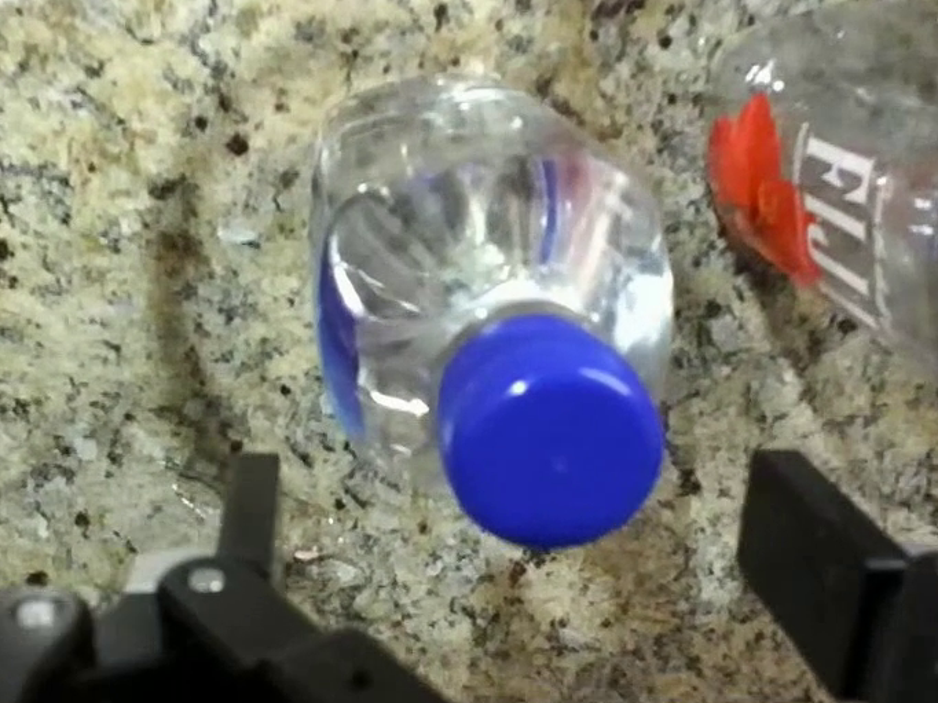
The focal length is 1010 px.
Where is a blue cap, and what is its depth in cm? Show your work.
Location: (553, 440)
Edge pixels: (487, 328), (603, 534)
Size in pixels = √((603 − 487)² + (534 − 328)²) = 236 px
Real size ≈ 3.3 cm
Distance from the camera = focal length × real size / size in pixels = 1010 × 3.3 / 236 = 14.1 cm
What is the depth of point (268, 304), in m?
0.310
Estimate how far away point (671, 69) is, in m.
0.283
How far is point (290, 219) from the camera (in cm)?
30.1
